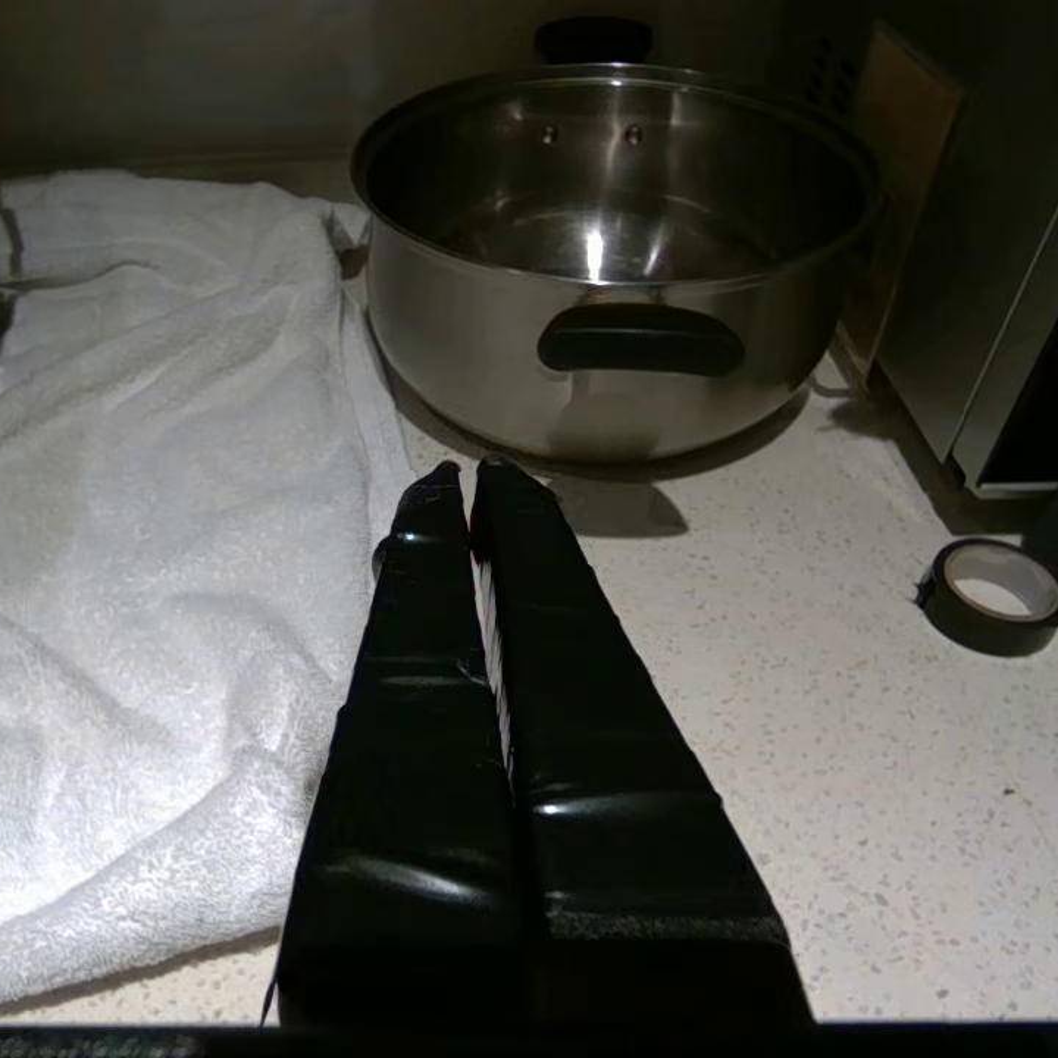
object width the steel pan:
0.211m
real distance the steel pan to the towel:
0.319m
